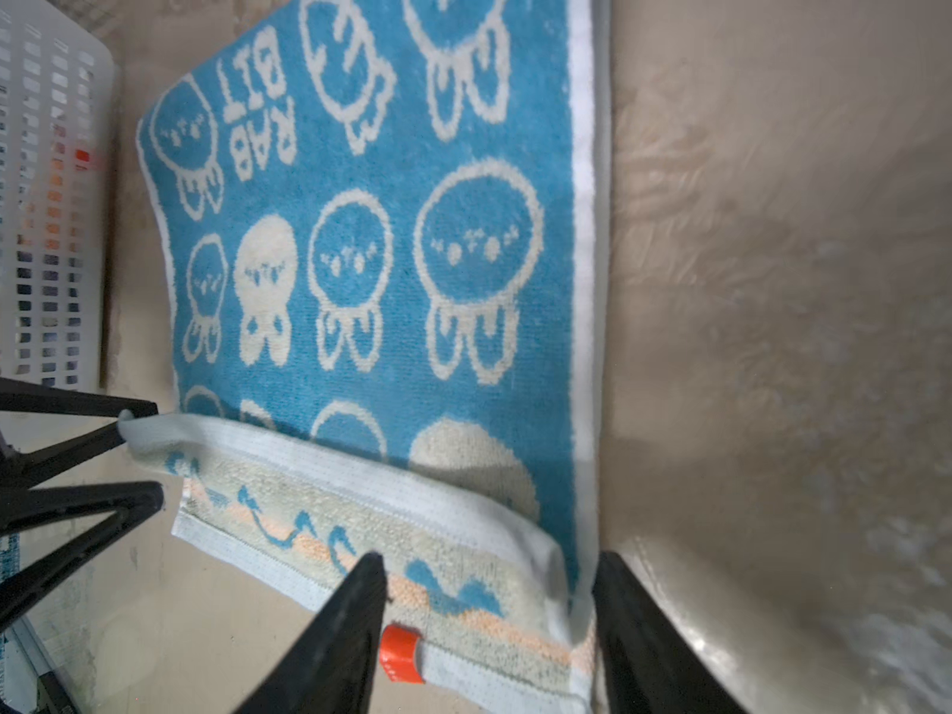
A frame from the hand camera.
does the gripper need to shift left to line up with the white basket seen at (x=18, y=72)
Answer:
Yes.
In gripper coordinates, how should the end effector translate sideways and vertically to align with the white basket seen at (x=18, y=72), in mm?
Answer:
Left 298 mm, then up 121 mm.
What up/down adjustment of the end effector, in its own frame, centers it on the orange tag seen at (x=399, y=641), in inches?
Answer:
Down 2.7 in.
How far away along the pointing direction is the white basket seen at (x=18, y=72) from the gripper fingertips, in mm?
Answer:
~246 mm.
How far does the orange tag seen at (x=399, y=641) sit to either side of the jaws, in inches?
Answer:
Left 1.3 in.
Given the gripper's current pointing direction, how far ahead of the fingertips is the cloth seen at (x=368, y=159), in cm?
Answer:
~10.5 cm.
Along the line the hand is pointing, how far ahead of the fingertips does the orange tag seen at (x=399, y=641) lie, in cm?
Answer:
~2.6 cm.
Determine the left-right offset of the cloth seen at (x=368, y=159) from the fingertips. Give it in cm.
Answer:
Left 4.4 cm.
